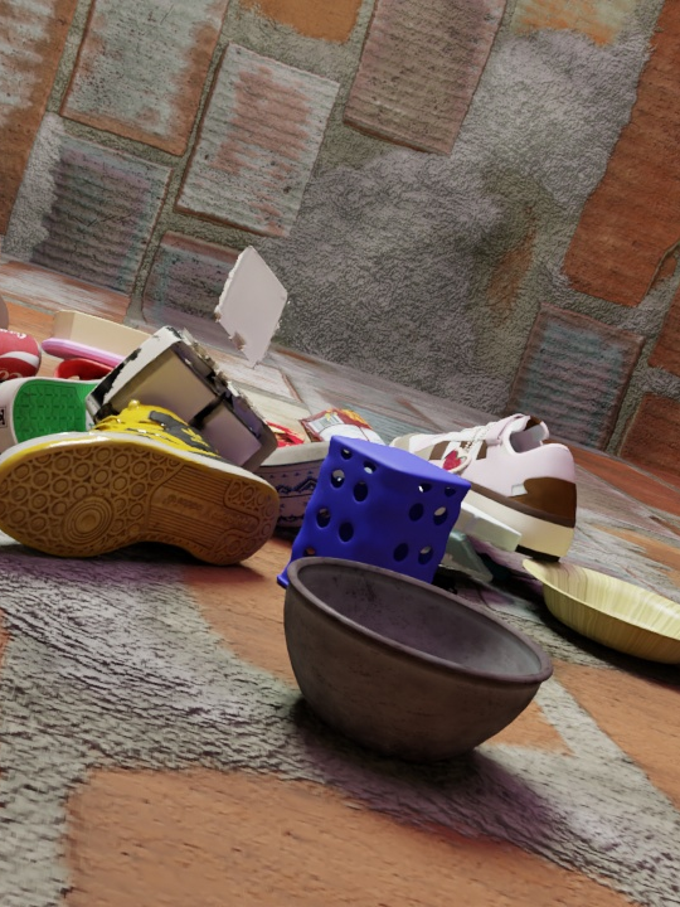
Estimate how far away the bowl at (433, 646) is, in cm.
60.9
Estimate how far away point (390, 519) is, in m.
0.769
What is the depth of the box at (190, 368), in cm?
91.0
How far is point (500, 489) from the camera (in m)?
1.097
